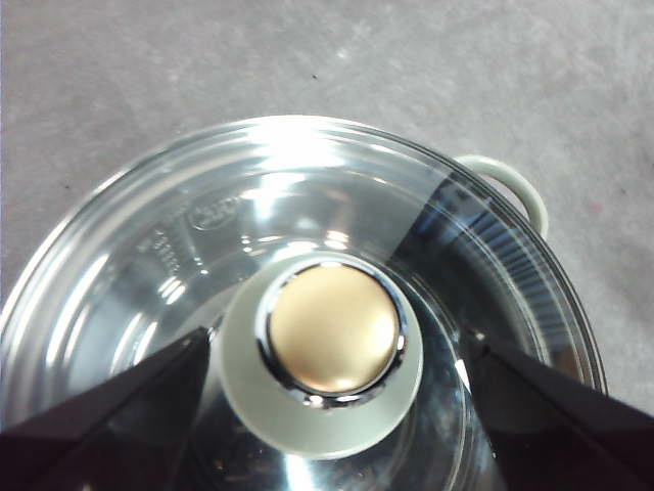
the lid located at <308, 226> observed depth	268 mm
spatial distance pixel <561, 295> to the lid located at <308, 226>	136 mm
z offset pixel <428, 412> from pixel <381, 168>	39 mm
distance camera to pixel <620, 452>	70 mm
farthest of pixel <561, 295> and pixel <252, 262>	pixel <252, 262>
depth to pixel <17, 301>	182 mm
